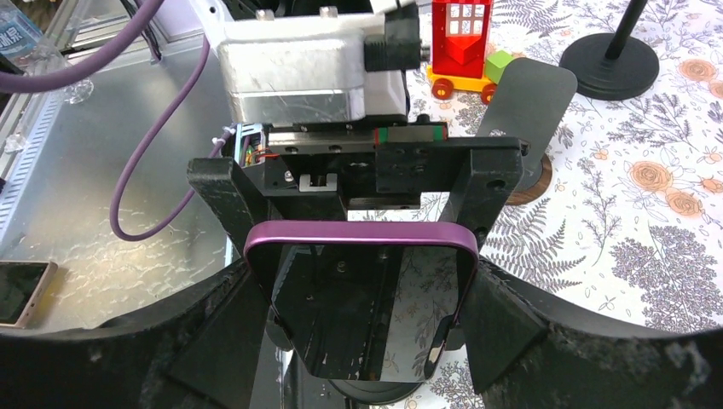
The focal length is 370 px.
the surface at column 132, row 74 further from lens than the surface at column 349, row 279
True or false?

True.

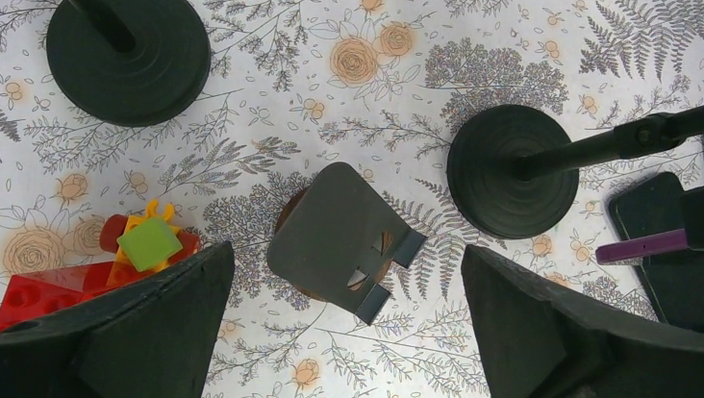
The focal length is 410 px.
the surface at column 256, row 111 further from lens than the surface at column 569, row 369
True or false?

True.

